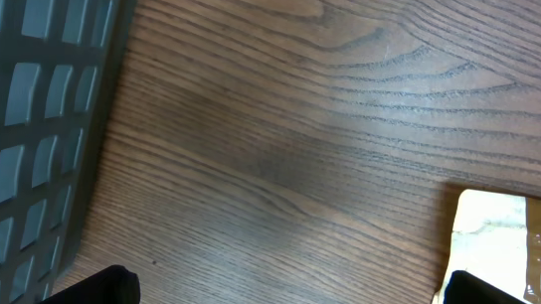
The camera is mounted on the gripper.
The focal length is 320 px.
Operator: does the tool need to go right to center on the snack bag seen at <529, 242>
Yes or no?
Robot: Yes
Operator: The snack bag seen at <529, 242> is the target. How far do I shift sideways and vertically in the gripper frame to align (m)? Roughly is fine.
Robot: Right by 0.15m, then down by 0.05m
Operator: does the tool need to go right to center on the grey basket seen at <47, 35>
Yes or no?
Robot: No
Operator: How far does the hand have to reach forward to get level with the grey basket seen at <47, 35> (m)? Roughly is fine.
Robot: 0.07m
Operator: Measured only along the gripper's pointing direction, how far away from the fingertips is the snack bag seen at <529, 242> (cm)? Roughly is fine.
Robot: 9cm
